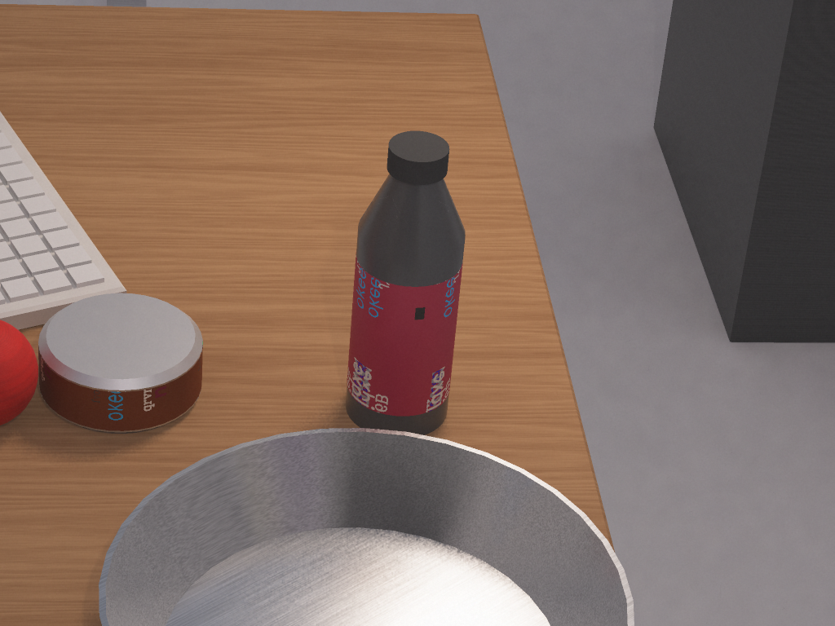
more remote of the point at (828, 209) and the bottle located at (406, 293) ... the point at (828, 209)
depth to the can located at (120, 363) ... 117.1 cm
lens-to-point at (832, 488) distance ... 220.6 cm
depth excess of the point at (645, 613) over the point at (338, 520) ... 91.4 cm
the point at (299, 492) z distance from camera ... 111.9 cm
